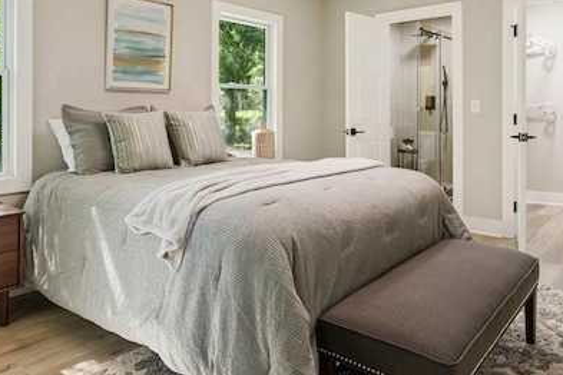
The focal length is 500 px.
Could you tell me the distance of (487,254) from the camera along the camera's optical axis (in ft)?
7.31

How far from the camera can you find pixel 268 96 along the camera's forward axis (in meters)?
5.00

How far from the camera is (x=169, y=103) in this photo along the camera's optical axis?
400 centimetres

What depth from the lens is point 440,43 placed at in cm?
577

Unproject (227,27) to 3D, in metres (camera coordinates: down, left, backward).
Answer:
(-1.46, 0.50, -4.57)

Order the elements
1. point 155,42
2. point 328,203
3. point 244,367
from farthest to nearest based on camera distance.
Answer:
point 155,42 > point 328,203 > point 244,367

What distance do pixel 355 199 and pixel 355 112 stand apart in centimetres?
278

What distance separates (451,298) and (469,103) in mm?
3380

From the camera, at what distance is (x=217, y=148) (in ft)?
11.5

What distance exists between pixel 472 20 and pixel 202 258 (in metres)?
3.89

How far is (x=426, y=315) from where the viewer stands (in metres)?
1.58

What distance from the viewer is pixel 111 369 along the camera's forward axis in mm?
2196

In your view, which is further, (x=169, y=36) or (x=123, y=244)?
(x=169, y=36)

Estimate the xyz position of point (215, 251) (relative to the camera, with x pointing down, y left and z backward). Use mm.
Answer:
(219, 226, -1712)

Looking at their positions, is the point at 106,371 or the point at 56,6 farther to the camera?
the point at 56,6

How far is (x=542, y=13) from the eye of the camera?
6.31 metres

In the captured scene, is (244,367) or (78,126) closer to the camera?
(244,367)

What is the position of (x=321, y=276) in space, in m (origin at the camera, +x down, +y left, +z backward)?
(0.31, -0.14, -1.76)

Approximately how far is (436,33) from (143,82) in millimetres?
3558

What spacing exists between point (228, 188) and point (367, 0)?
3.87 meters

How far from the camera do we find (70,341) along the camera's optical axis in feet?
8.20

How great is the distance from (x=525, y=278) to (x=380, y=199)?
68 cm

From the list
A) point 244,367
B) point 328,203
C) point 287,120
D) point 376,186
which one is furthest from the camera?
point 287,120
